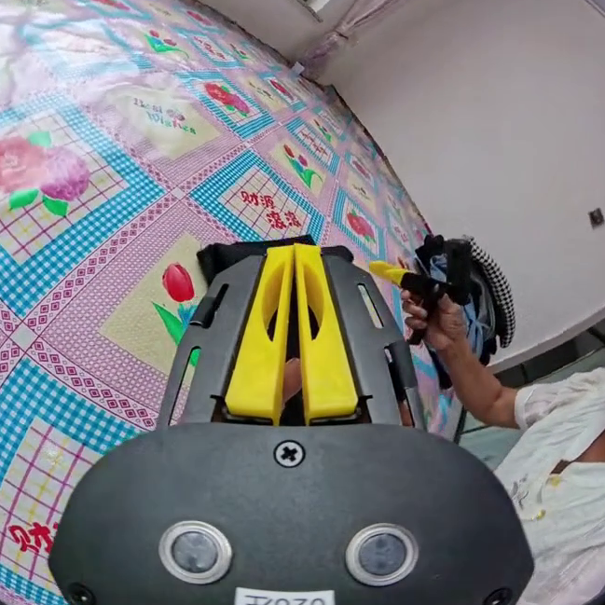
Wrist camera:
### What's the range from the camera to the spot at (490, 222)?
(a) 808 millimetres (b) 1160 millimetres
b

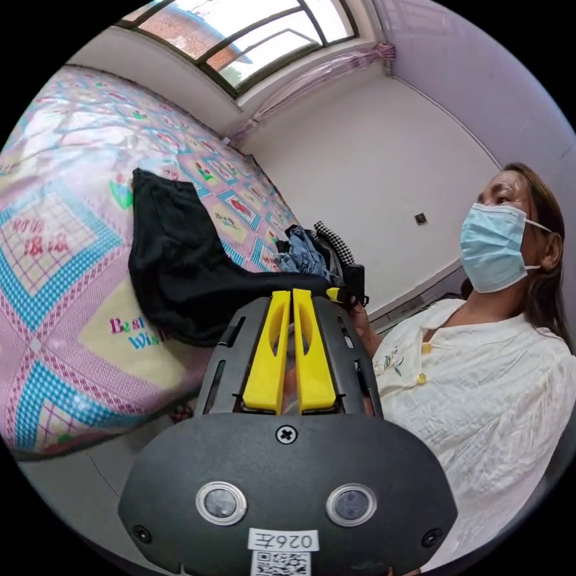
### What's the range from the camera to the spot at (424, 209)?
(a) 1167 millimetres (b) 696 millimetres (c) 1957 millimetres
a

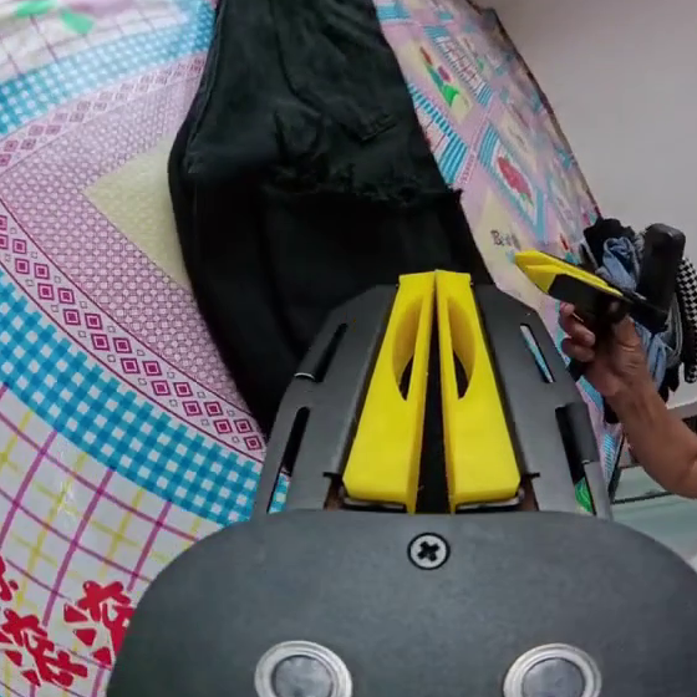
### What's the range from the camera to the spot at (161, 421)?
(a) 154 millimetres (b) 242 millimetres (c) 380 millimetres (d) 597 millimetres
a

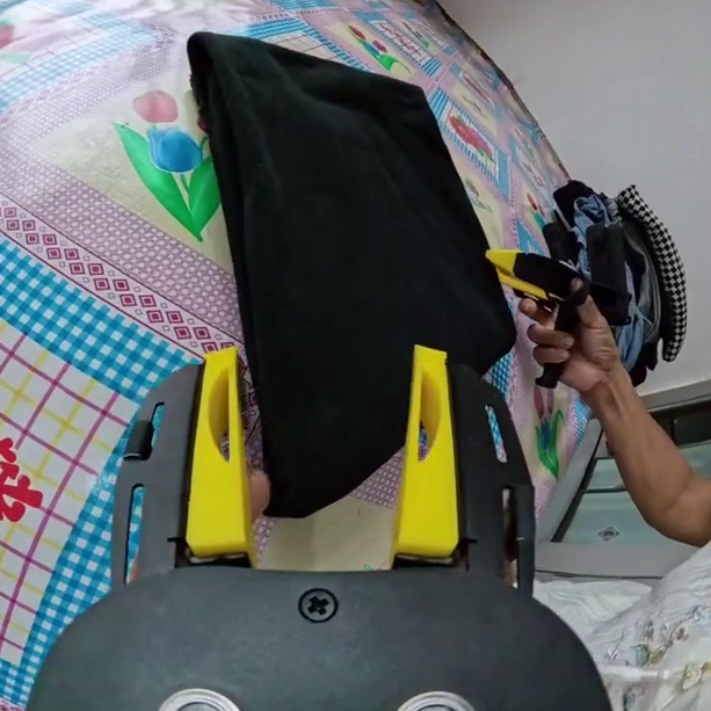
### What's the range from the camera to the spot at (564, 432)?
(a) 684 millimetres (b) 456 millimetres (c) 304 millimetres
b

